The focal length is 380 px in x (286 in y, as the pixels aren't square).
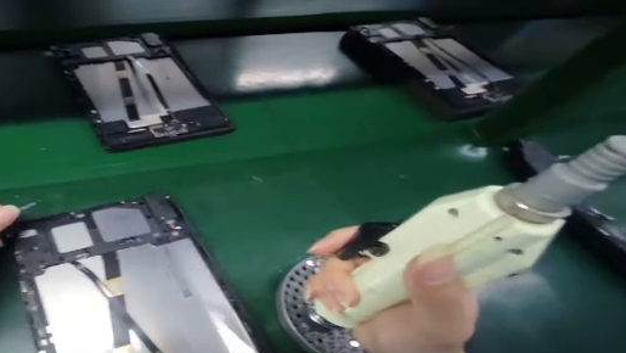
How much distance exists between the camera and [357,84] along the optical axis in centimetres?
58.1

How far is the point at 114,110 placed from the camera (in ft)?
1.309

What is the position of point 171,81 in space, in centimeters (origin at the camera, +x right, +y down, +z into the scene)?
(-17.4, -16.3, 47.3)

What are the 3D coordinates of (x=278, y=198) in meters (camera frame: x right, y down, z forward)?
(-0.035, 0.029, 0.402)

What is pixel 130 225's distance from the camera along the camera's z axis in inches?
11.83

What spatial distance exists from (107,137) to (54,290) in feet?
0.726

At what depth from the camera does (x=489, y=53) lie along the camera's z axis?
4.384 feet

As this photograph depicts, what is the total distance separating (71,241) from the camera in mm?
270

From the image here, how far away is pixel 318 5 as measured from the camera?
0.924 meters

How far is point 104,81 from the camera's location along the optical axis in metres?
0.425

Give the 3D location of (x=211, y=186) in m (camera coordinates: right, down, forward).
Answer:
(-0.100, 0.012, 0.383)

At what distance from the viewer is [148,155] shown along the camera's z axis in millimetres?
380

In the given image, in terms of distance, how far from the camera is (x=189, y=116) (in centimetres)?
43.0
